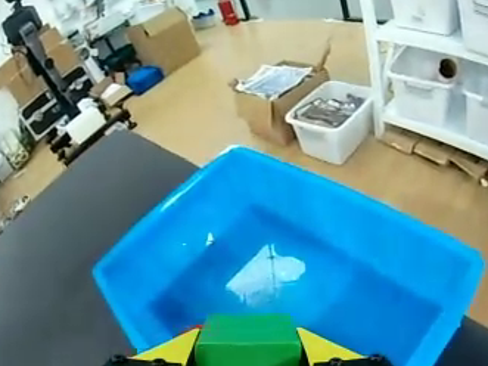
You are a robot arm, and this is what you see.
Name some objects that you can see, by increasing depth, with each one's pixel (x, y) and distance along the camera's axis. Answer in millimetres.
1. white plastic storage bin: [423, 81], 980 mm
2. white plastic storage bin: [332, 146], 1315 mm
3. brown cardboard box: [266, 118], 1464 mm
4. brown cardboard box: [50, 37], 2302 mm
5. brown cardboard box: [65, 58], 2480 mm
6. brown cardboard box: [167, 40], 2515 mm
7. brown cardboard box: [114, 99], 2551 mm

